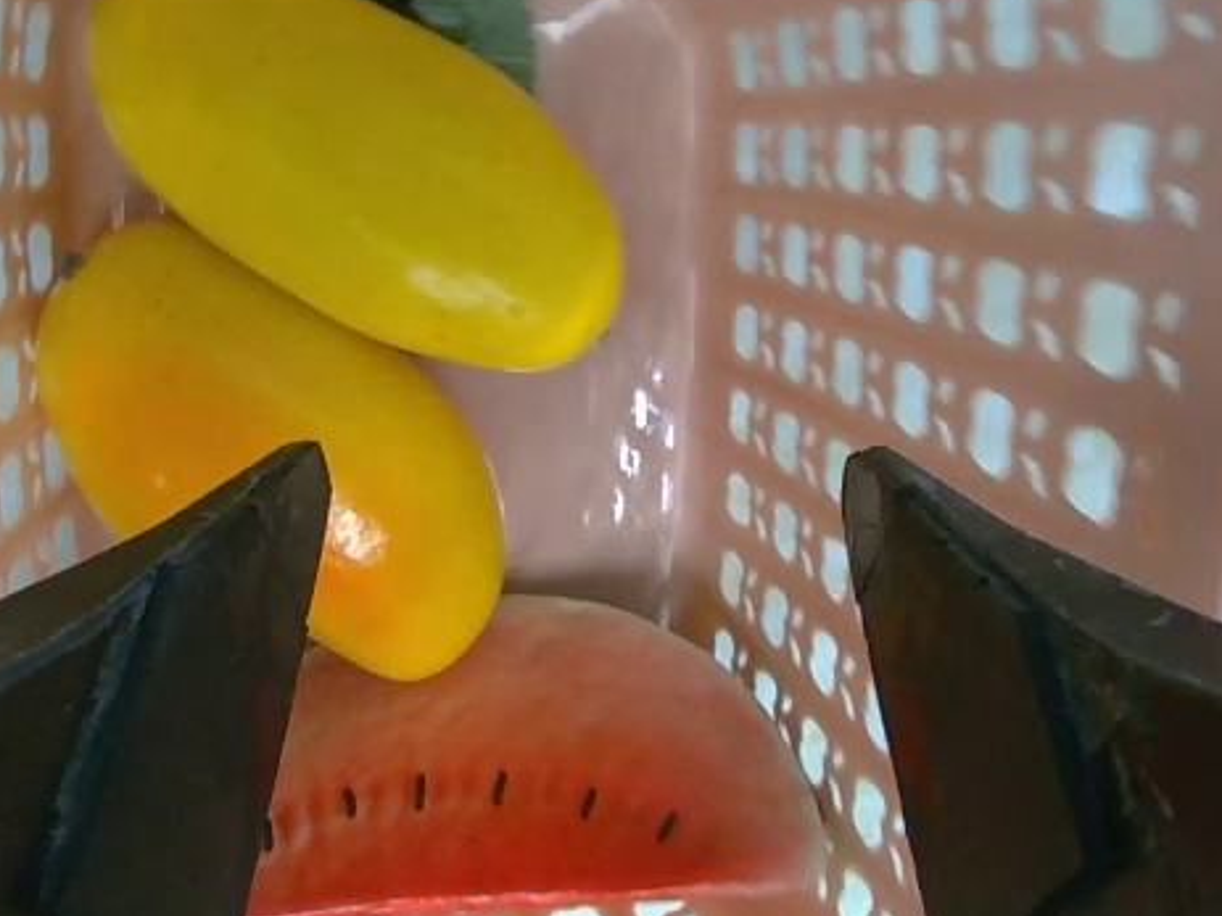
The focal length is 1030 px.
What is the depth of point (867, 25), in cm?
19.5
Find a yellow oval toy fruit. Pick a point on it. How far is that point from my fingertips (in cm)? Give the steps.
Where the fingertips would meet: pixel (587, 475), depth ≈ 14.9 cm
Yellow oval toy fruit: pixel (183, 368), depth ≈ 20.1 cm
Forward = object depth − fingertip depth = 20.1 − 14.9 = 5.2 cm
Right of the fingertips ≈ -7.8 cm
Down from the fingertips ≈ -1.4 cm
Straight-line distance = √(forward² + right² + down²) = √(5.2² + (-7.8)² + (-1.4)²) = 9.5 cm
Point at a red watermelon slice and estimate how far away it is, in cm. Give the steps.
Location: (581, 764)
Opposite edges: (513, 597), (536, 902)
Span in pixels = √((536 − 513)² + (902 − 597)²) = 306 px
Real span ≈ 6.9 cm
Distance = focal length × real span ÷ span in pixels = 1030 × 6.9 ÷ 306 = 23.2 cm
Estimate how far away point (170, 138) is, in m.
0.19
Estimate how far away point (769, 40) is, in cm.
23.2
